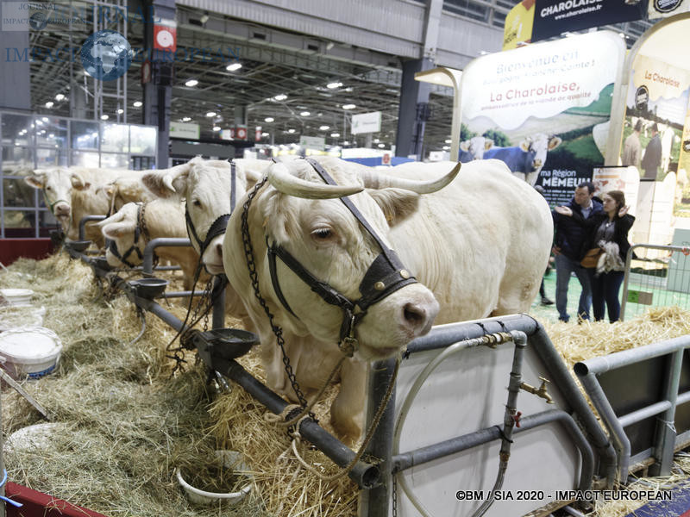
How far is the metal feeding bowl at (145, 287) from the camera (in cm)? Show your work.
Endpoints: (129, 285), (167, 285)
Actual span ≈ 27.9 cm
Span in the image = 167 - 129 = 38 px
Focal length ≈ 470 px
Depth = focal length · actual span / span in the image = 470 · 27.9 / 38 = 345.1 cm
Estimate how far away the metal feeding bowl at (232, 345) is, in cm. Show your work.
Endpoints: (202, 340), (258, 340)
Actual span ≈ 28.1 cm
Span in the image = 258 - 202 = 56 px
Depth = focal length · actual span / span in the image = 470 · 28.1 / 56 = 235.8 cm
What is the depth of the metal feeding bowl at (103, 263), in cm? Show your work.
Endpoints: (92, 261), (112, 267)
Actual span ≈ 22.2 cm
Span in the image = √((112 - 92)² + (267 - 261)²) = 21 px
Depth = focal length · actual span / span in the image = 470 · 22.2 / 21 = 496.9 cm
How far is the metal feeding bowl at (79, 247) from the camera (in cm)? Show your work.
Endpoints: (64, 244), (90, 245)
Actual span ≈ 33.6 cm
Span in the image = √((90 - 64)² + (245 - 244)²) = 26 px
Depth = focal length · actual span / span in the image = 470 · 33.6 / 26 = 607.4 cm
